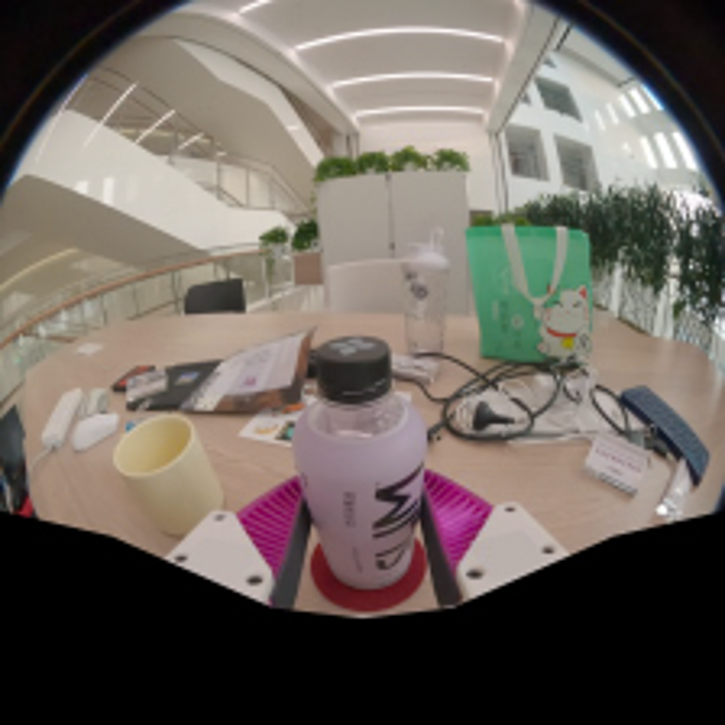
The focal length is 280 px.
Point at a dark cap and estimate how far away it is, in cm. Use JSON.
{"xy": [351, 370], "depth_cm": 9.2}
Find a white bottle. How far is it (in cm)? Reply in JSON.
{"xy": [357, 451], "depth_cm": 9.2}
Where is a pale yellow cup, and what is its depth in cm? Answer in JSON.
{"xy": [166, 470], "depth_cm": 16.5}
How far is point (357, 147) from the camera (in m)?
5.956
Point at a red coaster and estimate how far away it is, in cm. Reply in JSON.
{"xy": [347, 597], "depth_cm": 14.7}
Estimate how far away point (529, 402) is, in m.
0.355
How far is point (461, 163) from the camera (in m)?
2.180
